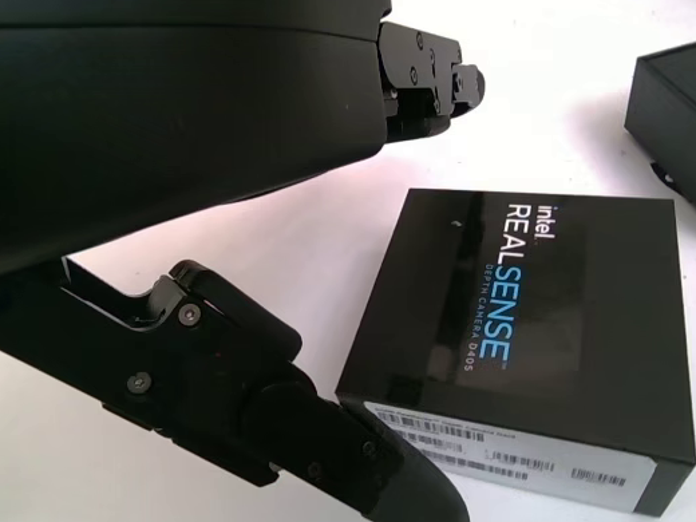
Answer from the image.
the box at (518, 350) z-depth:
15 cm
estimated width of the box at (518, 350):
9 cm
